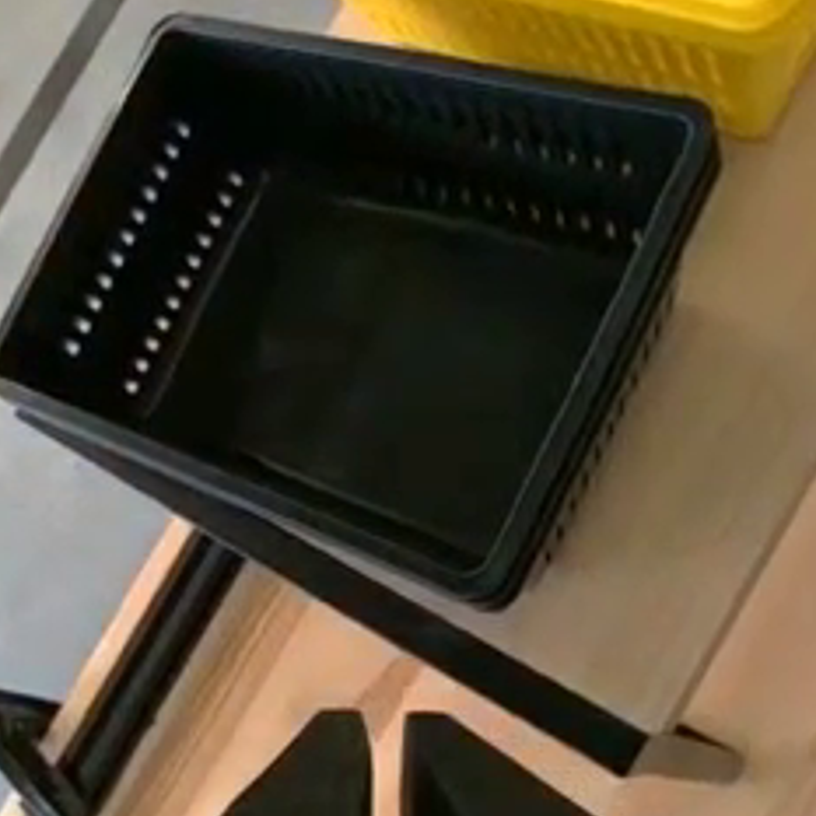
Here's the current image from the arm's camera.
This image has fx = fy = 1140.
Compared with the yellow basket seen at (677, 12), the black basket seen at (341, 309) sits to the left in the photo.
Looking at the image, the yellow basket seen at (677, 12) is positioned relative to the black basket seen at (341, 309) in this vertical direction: up.
